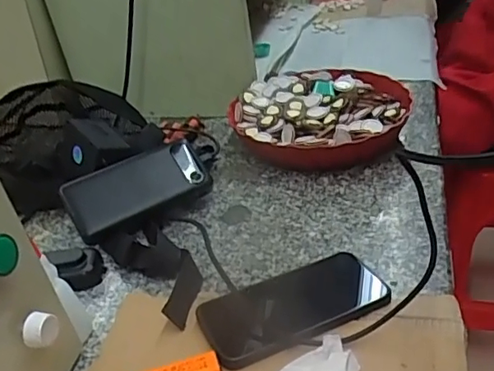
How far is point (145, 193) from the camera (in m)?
0.603
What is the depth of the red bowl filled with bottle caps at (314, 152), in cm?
73.6
